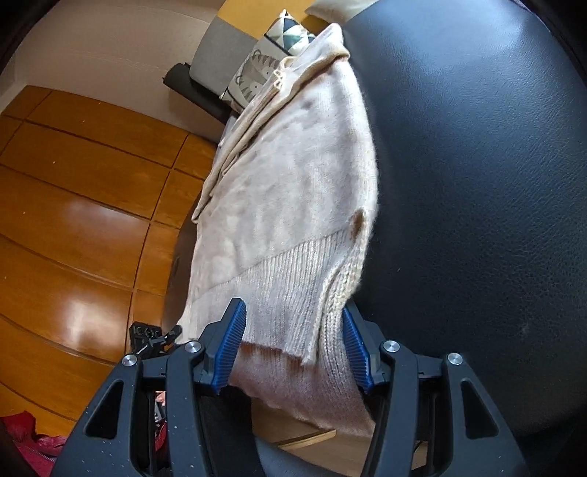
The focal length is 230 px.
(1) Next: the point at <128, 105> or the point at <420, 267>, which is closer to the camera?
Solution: The point at <420, 267>.
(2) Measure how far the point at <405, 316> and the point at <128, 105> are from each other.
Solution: 186.0 cm.
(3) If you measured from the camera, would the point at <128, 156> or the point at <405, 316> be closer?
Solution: The point at <405, 316>.
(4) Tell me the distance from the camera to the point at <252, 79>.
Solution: 72.1 cm.
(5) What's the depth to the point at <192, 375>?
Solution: 6.0 cm.
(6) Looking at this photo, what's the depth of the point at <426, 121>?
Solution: 10.8 cm.
